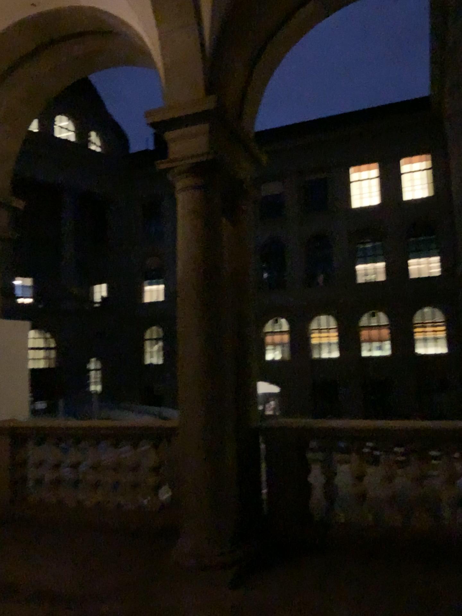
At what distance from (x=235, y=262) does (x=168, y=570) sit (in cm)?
246

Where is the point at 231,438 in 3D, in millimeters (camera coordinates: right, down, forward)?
(8, 1109, 4180)

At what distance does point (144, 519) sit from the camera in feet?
16.3

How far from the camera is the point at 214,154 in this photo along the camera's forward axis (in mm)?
4090

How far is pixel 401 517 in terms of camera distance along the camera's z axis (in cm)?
396

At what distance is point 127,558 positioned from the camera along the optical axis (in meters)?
4.05

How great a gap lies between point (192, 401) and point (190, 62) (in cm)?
262

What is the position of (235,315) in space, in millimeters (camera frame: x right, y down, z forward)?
(50, 120, 4441)

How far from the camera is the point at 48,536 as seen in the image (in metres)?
4.62

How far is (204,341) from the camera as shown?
3.85 m

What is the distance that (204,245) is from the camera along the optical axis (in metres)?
3.98

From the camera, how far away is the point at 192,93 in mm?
4059

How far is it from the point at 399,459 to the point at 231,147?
9.50 ft

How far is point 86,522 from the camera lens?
4.98 meters

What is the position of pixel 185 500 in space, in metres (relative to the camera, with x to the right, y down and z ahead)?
(-0.35, 1.54, 3.98)
